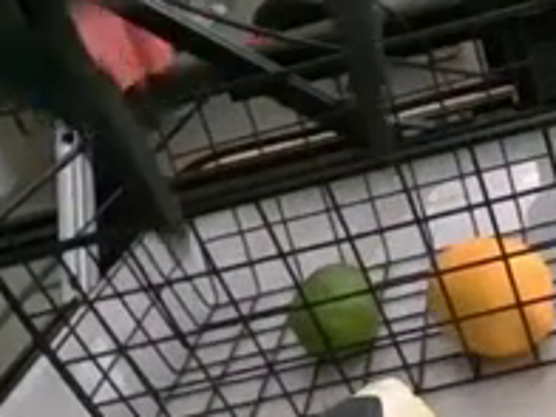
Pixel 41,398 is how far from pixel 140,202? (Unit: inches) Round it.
12 inches.
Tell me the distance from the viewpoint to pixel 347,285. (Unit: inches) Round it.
18 inches.
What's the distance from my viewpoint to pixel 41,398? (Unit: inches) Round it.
22 inches.
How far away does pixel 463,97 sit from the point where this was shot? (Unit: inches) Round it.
31 inches.
